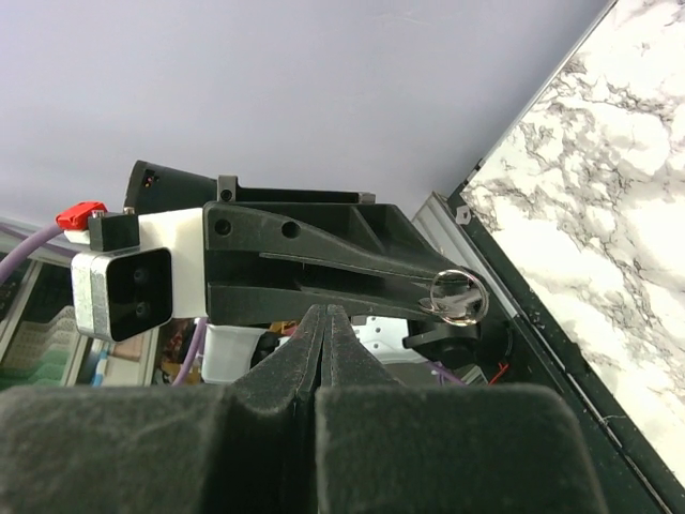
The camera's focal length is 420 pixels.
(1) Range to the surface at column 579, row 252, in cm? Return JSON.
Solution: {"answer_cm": 47.7}
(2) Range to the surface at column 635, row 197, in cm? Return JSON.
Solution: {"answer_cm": 44.1}
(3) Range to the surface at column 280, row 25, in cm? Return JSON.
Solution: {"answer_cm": 50.6}
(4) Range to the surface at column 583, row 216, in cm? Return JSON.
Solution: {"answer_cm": 48.5}
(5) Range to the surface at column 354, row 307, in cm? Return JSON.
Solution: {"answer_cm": 19.2}
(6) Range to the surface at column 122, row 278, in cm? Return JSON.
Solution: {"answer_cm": 19.4}
